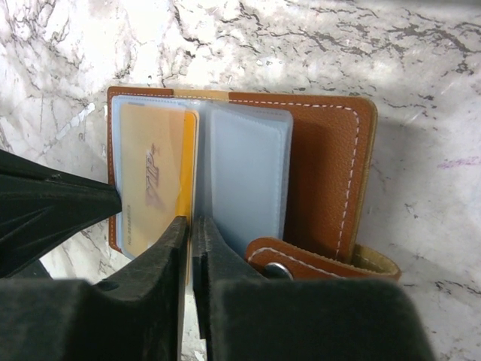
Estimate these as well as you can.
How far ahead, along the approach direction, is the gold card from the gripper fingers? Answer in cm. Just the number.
3.7

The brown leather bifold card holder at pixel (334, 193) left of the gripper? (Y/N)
N

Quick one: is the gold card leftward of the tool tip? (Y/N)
Y

